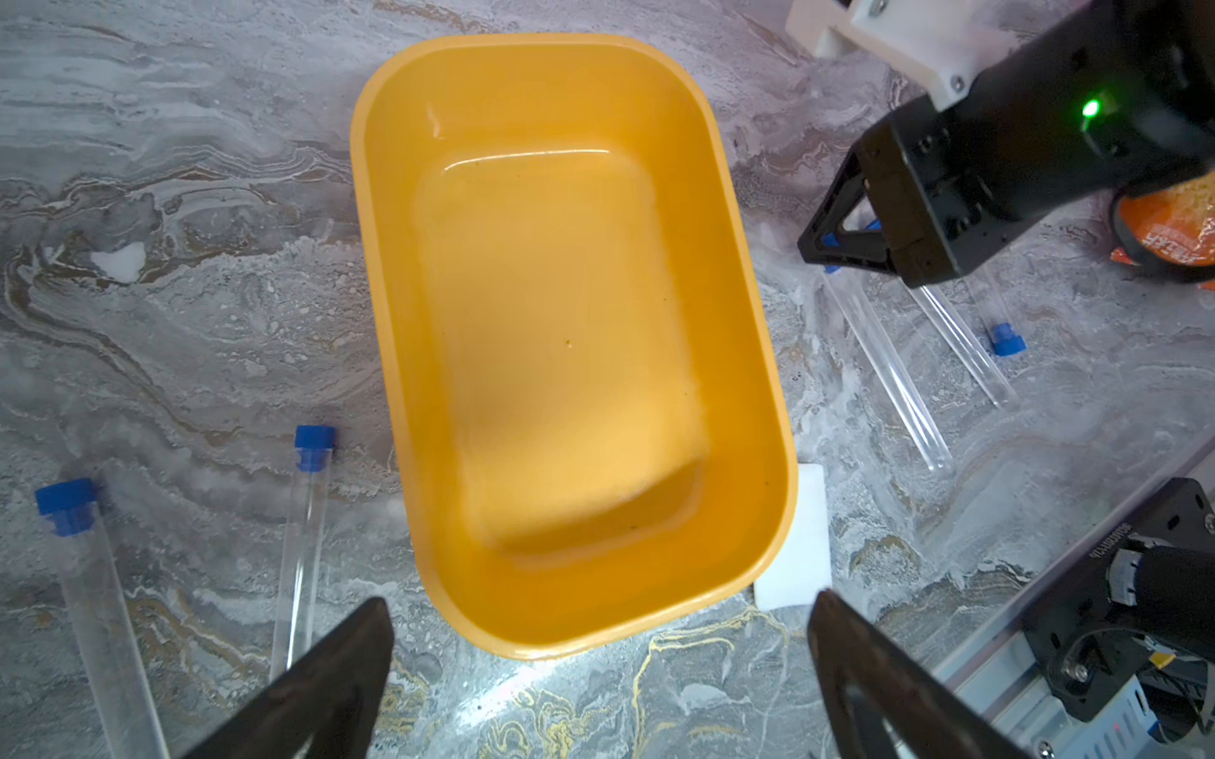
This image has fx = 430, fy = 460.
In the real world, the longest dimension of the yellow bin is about 24.3 cm.
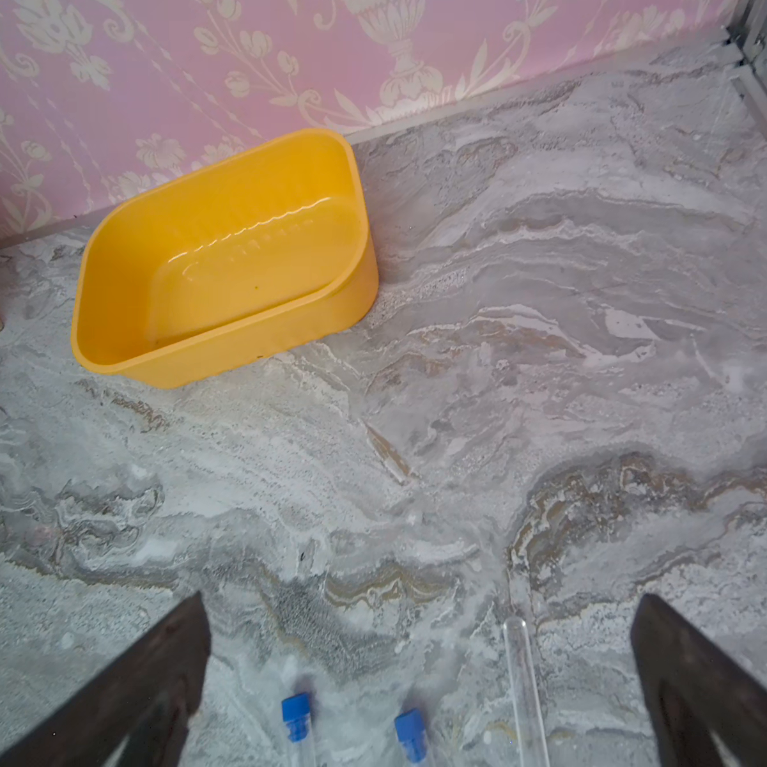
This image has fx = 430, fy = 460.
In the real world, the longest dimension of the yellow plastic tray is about 25.0 cm.
